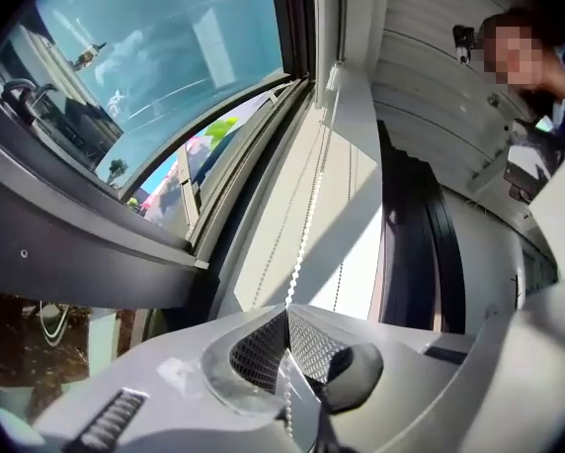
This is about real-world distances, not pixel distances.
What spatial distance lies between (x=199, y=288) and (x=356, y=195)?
348mm

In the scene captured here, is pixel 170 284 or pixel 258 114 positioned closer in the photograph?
pixel 170 284

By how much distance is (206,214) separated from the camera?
0.228 meters

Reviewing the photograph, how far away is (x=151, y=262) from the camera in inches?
5.36

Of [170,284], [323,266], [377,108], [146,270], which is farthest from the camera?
[377,108]

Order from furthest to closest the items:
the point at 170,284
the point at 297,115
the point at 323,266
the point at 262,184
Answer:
the point at 297,115 > the point at 262,184 > the point at 323,266 > the point at 170,284

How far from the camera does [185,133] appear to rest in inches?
14.04

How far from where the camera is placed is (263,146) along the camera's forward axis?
1.023ft

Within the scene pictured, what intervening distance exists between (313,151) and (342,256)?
26.8 centimetres

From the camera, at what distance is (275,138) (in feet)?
1.113

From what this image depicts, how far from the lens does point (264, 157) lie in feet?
1.038

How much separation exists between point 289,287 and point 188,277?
0.166 metres

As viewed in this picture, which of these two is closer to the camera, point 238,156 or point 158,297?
point 158,297

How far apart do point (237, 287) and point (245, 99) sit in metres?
0.581

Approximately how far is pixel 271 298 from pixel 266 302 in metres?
0.011

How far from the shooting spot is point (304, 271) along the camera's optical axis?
245 mm

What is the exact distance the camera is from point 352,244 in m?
0.254

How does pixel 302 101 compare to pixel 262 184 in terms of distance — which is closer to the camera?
pixel 262 184

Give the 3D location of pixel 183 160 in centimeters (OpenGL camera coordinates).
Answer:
(-25.7, 17.3, -33.0)

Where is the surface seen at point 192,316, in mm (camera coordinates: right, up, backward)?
(-152, -149, -204)

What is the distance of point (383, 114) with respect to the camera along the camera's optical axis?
1212 millimetres

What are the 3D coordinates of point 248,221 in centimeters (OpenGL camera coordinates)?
(-6.4, 1.0, -27.6)

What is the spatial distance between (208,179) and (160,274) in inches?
9.51
